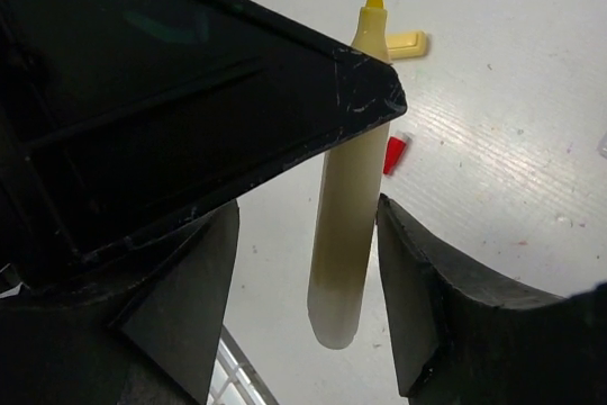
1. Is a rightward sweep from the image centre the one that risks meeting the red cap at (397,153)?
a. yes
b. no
a.
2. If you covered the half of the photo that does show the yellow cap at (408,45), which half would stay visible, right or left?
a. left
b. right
a.
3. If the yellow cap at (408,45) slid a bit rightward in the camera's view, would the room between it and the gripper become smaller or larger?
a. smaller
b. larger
b.
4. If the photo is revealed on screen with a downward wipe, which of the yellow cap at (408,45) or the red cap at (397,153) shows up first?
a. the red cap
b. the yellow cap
b.
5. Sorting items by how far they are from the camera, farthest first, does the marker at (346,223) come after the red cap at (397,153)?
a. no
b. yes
b.
